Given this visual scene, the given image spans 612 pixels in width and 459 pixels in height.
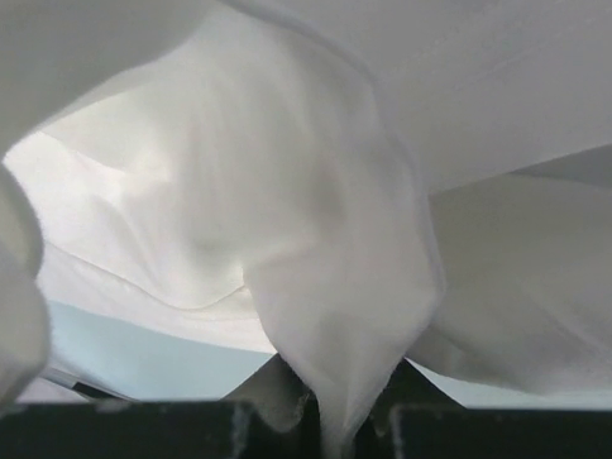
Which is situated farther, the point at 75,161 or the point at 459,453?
the point at 75,161

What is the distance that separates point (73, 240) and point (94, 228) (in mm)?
18

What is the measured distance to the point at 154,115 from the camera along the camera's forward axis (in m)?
0.122

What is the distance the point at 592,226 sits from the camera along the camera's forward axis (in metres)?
0.093

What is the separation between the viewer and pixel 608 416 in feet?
0.105

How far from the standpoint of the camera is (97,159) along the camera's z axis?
0.478 feet

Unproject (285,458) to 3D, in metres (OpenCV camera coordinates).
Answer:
(-0.002, 0.022, 0.046)

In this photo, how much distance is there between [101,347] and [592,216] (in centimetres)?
38.0

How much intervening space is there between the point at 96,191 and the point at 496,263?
0.120 metres

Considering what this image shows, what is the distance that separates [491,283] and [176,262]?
0.325ft

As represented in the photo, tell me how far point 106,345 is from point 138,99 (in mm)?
308

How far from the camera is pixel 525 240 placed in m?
0.099

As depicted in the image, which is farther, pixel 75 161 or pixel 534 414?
pixel 75 161

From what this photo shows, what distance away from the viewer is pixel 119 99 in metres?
0.121

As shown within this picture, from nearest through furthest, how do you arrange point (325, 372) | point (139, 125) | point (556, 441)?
point (556, 441)
point (325, 372)
point (139, 125)

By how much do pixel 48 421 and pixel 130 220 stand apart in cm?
13.1

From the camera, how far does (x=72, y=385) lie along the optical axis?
2.054 feet

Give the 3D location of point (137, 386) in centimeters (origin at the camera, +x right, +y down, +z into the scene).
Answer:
(-14.7, 13.7, 43.6)

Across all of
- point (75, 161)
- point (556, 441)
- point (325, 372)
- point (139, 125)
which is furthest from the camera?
point (75, 161)

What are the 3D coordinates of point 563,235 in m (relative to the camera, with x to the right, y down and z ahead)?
(0.052, 0.001, 0.096)

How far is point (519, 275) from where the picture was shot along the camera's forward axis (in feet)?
0.333

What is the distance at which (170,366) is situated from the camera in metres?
0.340

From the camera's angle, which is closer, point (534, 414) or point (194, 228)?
point (534, 414)
